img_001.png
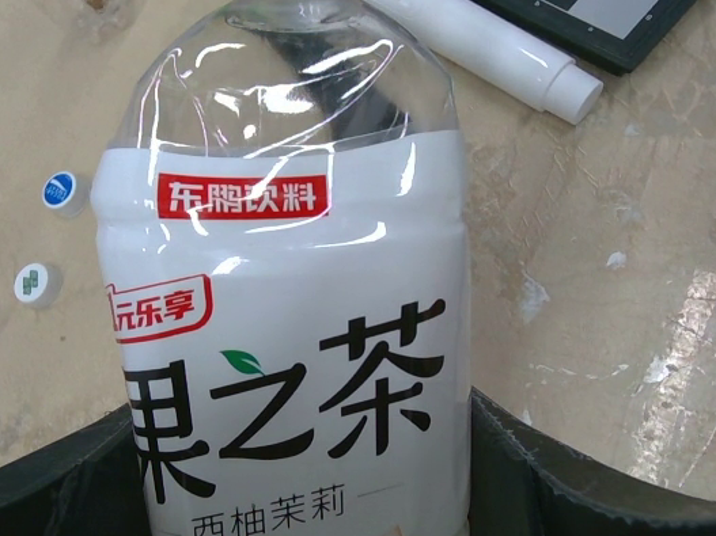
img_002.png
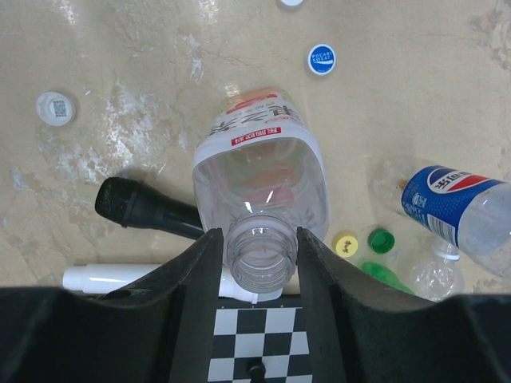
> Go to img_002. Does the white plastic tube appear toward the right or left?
left
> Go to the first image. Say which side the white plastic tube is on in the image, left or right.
right
